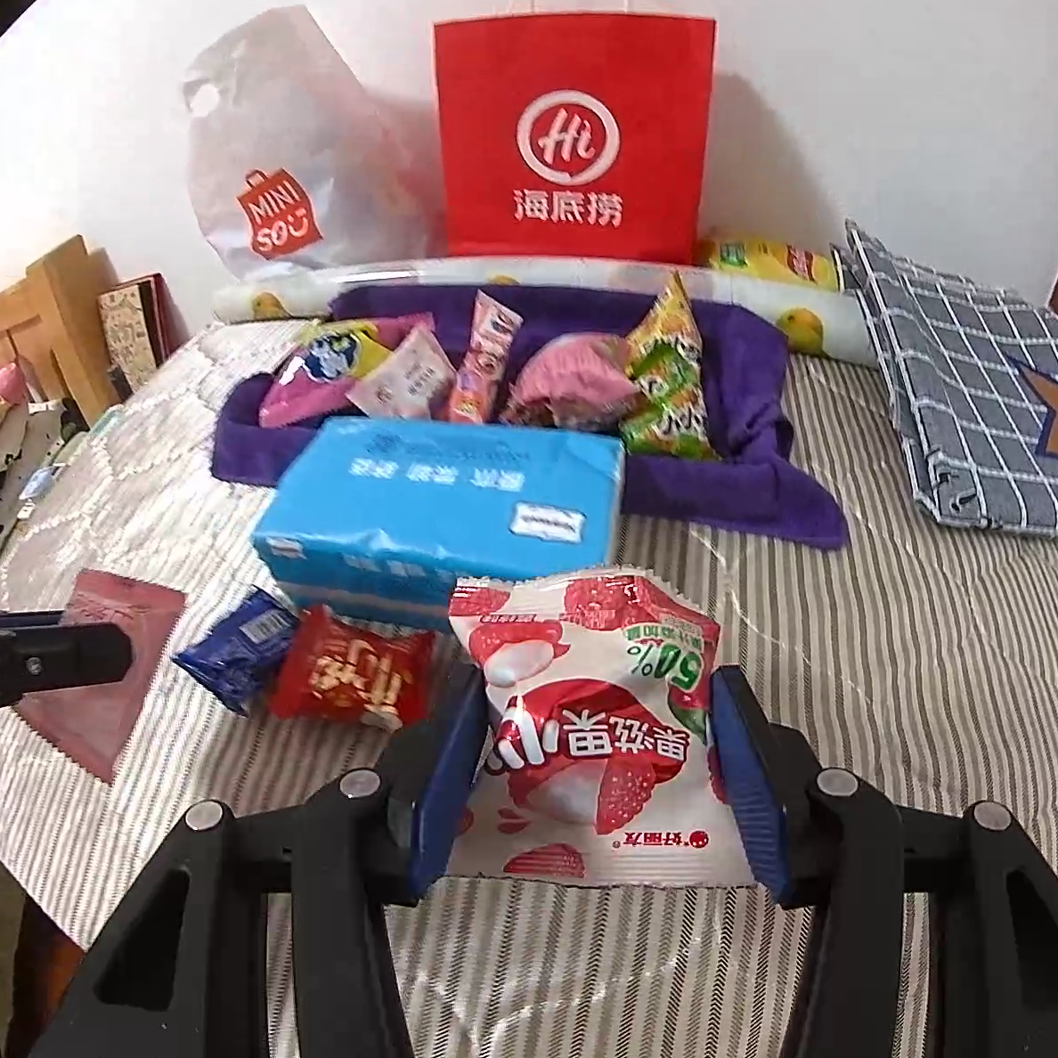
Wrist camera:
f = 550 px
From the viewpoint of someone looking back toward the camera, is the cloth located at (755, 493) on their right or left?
left
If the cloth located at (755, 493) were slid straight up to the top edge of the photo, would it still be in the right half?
yes
